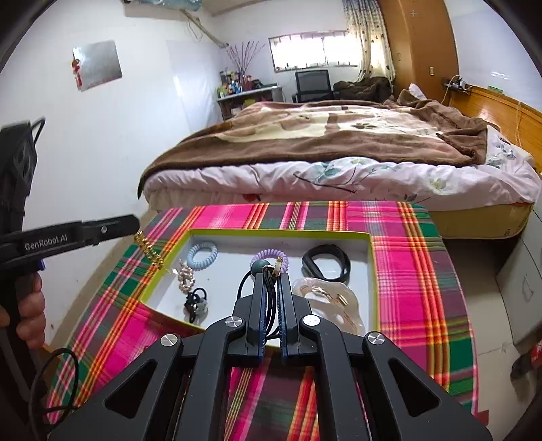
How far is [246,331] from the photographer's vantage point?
0.075 m

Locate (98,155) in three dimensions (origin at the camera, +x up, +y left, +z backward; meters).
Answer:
(0.480, 1.142, -0.981)

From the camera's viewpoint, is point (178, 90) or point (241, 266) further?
point (178, 90)

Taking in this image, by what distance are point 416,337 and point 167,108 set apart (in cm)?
211.9

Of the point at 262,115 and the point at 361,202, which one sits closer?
the point at 361,202

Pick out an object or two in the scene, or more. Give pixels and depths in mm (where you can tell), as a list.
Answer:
- green-rimmed box (371, 271): 216 mm
- black hair tie (269, 271)
- plaid cloth (400, 258): 241 mm
- gold chain (149, 251)

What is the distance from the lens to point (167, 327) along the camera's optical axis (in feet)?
0.740

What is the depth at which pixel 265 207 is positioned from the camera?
15.53 inches

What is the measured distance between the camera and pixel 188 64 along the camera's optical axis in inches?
63.30

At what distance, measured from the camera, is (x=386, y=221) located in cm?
30.1

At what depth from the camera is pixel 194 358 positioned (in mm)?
60

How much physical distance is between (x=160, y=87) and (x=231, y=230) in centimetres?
188.6

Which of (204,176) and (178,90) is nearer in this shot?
(204,176)

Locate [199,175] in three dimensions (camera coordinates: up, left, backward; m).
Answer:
(0.191, 0.255, -0.713)

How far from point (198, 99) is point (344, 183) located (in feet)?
6.922

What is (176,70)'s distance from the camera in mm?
1487

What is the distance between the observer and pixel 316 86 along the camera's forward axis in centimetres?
211.1

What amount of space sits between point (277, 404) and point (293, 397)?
0.017 m
